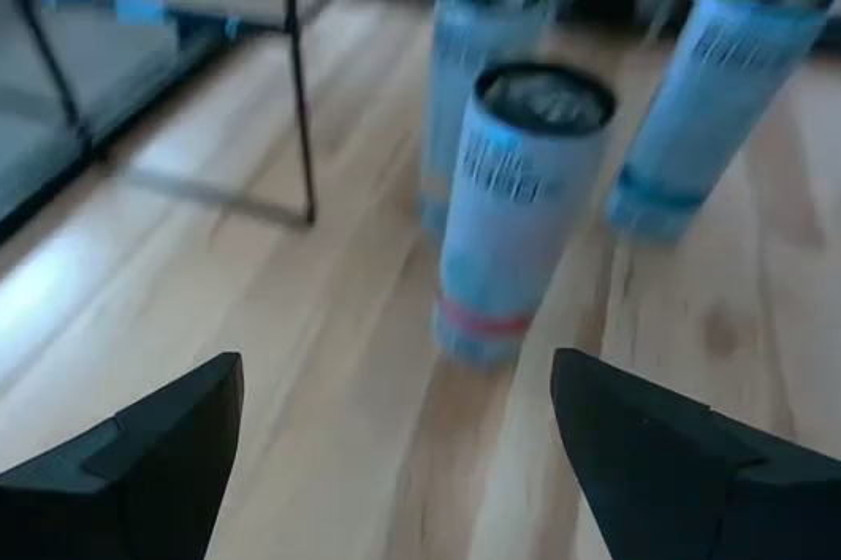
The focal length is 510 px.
the can at [517, 206] left/right of gripper: right
the can at [517, 206] distance along gripper axis: 4 inches
